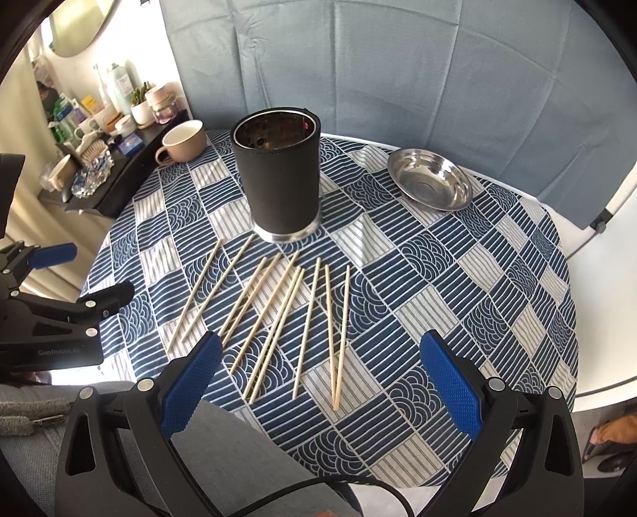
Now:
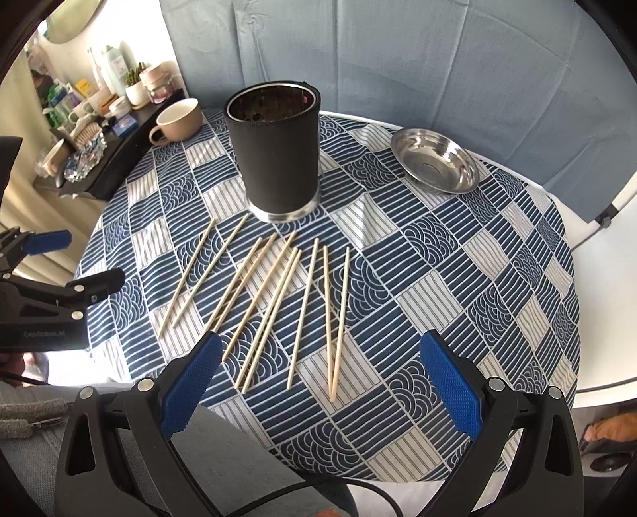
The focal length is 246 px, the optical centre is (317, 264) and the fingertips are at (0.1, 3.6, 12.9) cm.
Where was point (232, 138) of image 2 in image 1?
[239, 163]
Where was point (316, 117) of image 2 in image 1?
[317, 143]
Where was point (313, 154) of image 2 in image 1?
[314, 177]
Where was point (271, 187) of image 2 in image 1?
[275, 210]
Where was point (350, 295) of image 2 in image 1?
[351, 311]
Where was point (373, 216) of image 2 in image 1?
[371, 235]
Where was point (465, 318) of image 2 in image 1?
[461, 329]
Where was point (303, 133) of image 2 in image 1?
[305, 159]
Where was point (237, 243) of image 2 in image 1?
[243, 262]
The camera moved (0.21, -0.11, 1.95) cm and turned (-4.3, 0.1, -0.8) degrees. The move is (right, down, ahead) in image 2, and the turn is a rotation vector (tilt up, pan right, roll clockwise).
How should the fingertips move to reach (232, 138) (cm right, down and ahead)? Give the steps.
In image 1: (239, 163)
Lens distortion: too large to triangulate
Estimated depth ≈ 22.9 cm
Right of the camera ≈ -9.2 cm
Down from the camera ≈ -13.7 cm
Offset = (right, down, depth) - fingertips = (-9.2, -13.7, 22.9) - (0.1, 3.6, 12.9) = (-9.3, -17.3, 10.0) cm
Would closing now pinch that exact spot? no
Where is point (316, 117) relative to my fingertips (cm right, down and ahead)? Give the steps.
In image 1: (317, 143)
Lens distortion: too large to triangulate
Estimated depth ≈ 22.4 cm
Right of the camera ≈ -0.1 cm
Down from the camera ≈ -15.4 cm
Offset = (right, down, depth) - fingertips = (-0.1, -15.4, 22.4) - (0.1, 3.6, 12.9) = (-0.2, -19.0, 9.5) cm
Would closing now pinch that exact spot? no
